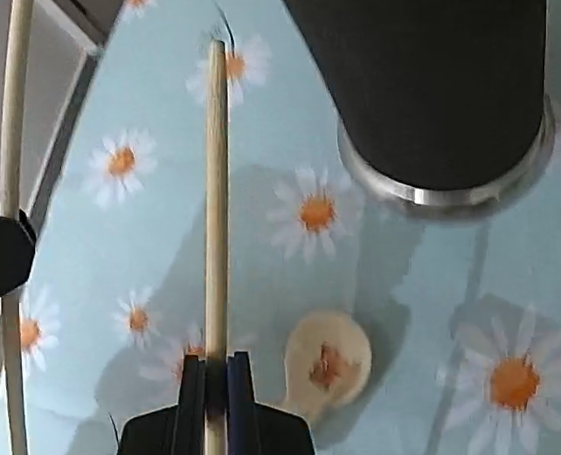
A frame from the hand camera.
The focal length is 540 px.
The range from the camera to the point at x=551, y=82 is 265 mm.
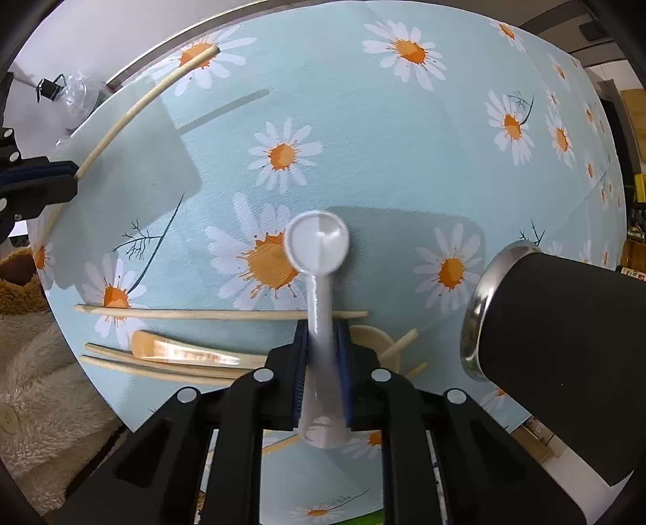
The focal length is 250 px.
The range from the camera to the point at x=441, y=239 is 132 mm.
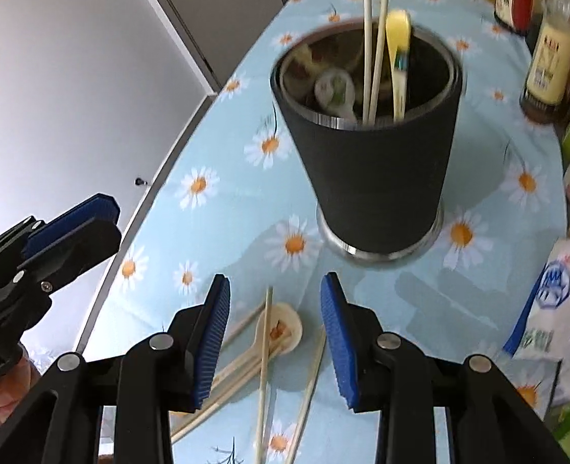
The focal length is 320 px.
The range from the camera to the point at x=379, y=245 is 241 mm.
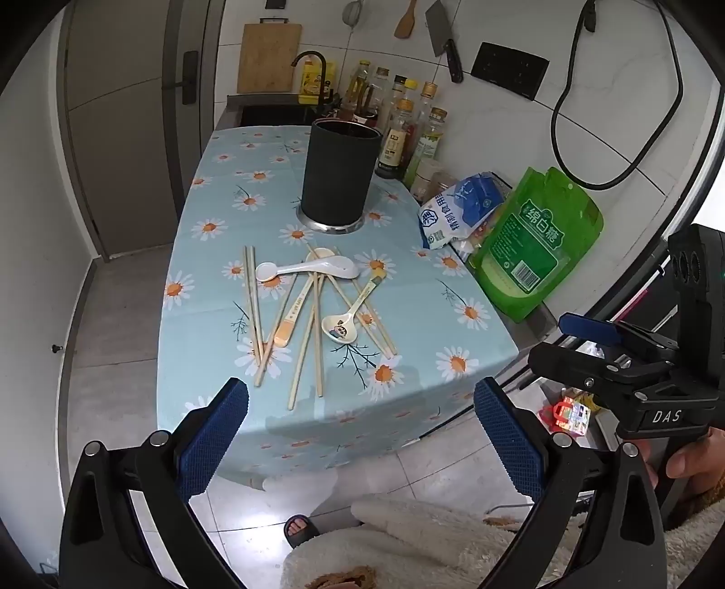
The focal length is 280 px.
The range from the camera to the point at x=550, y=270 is 336 mm.
